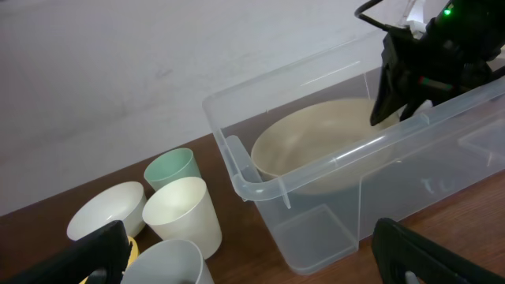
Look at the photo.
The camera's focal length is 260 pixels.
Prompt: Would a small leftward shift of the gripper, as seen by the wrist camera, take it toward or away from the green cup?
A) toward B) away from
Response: A) toward

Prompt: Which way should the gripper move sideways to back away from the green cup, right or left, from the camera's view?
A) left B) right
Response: B) right

